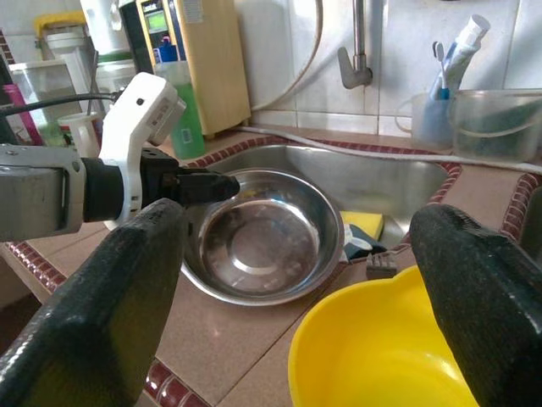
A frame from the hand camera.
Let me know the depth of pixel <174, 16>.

Pixel <174, 16> sits about 25.0 inches away.

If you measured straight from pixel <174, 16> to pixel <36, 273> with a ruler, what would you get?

Roughly 19.9 inches in a straight line.

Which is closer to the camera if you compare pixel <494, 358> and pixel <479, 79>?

Pixel <494, 358> is closer to the camera.

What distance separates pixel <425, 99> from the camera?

Its depth is about 20.8 inches.

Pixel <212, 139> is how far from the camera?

Approximately 29.6 inches.

